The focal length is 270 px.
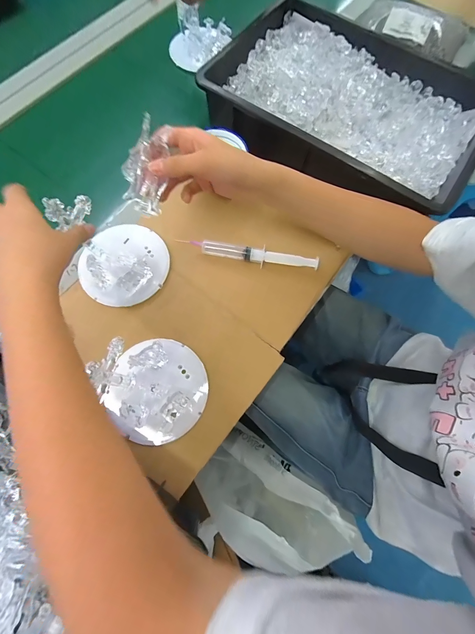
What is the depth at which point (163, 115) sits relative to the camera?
1.913 ft

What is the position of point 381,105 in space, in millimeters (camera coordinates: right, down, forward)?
(247, -364, 472)

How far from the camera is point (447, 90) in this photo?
43.9 cm

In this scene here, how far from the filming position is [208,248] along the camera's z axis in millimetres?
410

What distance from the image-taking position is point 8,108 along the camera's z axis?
52.8 centimetres

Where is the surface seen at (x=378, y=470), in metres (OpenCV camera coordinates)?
(0.204, 0.221, 0.395)

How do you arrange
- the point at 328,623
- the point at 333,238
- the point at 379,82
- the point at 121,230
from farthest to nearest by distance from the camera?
the point at 379,82 > the point at 121,230 > the point at 333,238 > the point at 328,623

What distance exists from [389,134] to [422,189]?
13.4 centimetres

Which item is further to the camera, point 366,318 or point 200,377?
point 366,318

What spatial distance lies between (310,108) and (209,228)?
292 mm

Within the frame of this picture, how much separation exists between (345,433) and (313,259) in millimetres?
277

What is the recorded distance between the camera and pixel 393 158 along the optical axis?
0.438 m

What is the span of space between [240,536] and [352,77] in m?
0.836

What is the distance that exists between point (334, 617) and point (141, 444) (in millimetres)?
271

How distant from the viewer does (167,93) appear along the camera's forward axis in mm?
576

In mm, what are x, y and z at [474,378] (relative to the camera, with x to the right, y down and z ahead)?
(228, 59, 264)

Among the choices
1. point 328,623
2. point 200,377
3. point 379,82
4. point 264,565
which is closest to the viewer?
point 328,623

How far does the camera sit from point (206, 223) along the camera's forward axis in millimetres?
412

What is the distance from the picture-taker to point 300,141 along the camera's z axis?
0.379 m

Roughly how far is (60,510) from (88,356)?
263mm

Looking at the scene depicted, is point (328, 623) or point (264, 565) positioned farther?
point (264, 565)

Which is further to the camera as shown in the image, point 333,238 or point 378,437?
point 378,437

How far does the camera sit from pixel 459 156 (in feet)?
1.378
